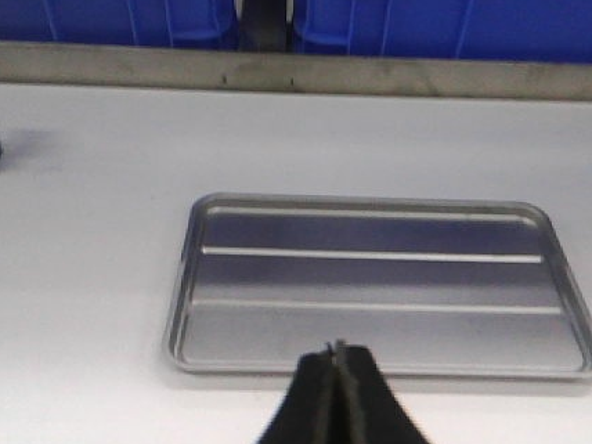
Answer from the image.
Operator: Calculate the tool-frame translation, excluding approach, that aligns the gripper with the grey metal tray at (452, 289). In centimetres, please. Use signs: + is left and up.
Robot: [-7.4, -11.0]
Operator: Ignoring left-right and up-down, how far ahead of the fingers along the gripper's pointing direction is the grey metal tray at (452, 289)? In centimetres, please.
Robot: 25.9
